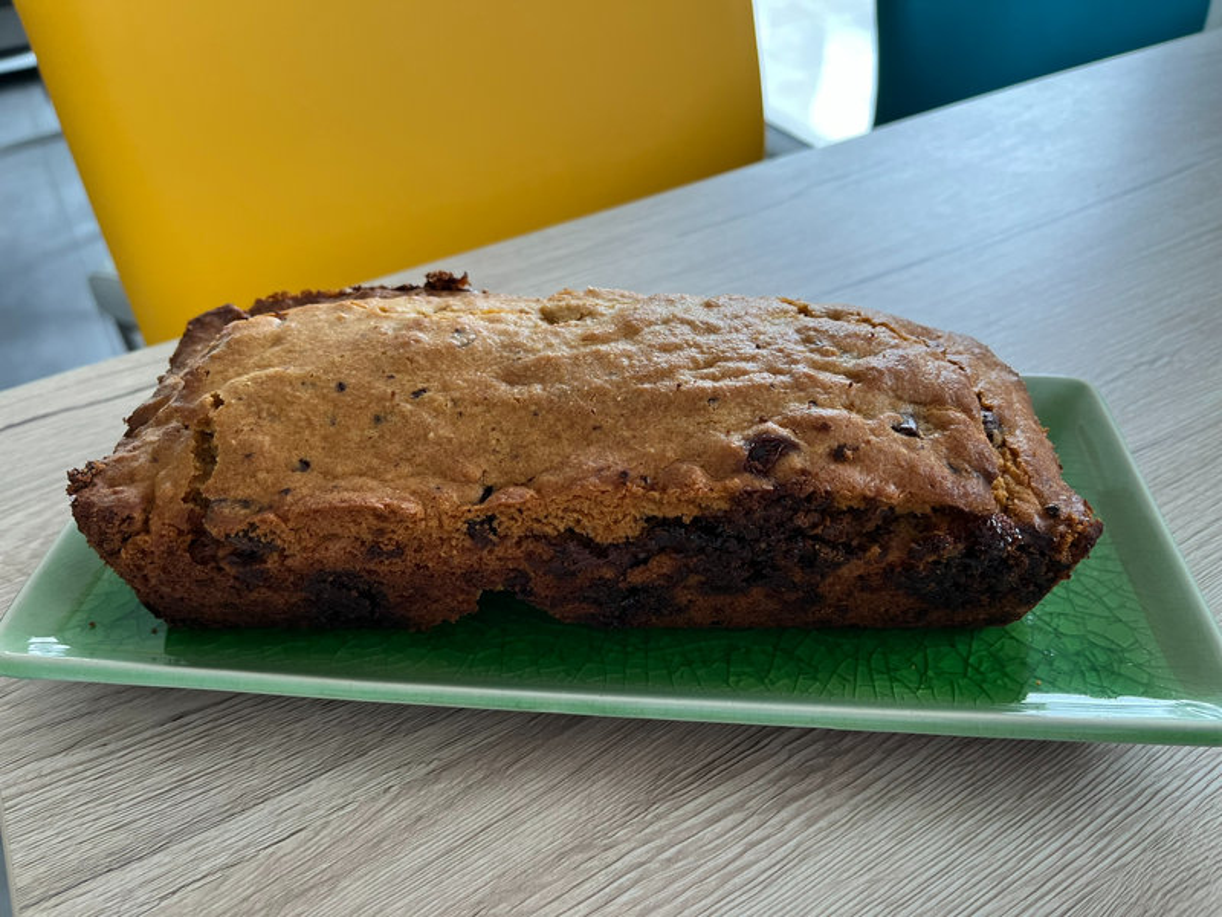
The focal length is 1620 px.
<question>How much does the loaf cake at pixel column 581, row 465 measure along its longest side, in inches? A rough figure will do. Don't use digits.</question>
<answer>ten inches</answer>
